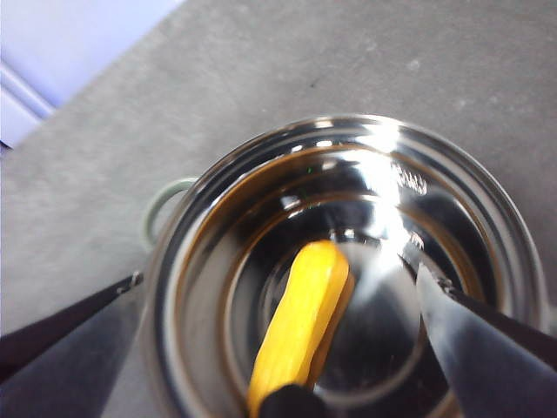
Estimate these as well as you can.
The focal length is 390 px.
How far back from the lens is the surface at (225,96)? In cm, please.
51.8 centimetres, roughly.
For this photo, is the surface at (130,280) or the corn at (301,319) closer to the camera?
The surface at (130,280) is closest.
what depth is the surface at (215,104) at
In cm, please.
About 51.6 centimetres from the camera.
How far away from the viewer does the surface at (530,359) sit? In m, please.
The depth is 0.083 metres.
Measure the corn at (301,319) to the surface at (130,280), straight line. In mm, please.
That's roughly 176 millimetres.
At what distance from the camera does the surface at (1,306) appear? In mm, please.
Close to 448 millimetres.
